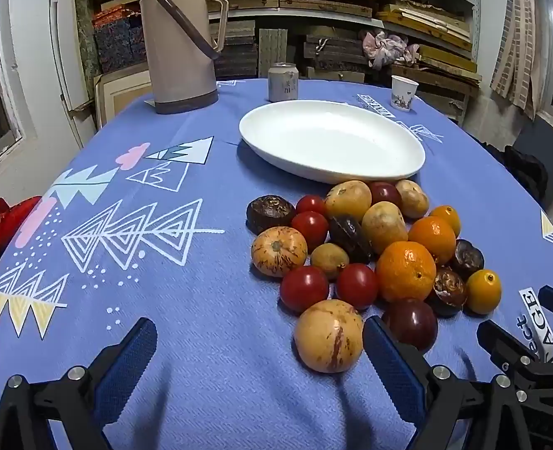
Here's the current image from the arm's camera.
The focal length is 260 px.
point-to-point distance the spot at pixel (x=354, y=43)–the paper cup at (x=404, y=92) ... 101.1 cm
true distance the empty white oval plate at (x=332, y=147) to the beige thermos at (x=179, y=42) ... 38.7 cm
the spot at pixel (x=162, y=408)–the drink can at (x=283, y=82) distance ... 55.7 cm
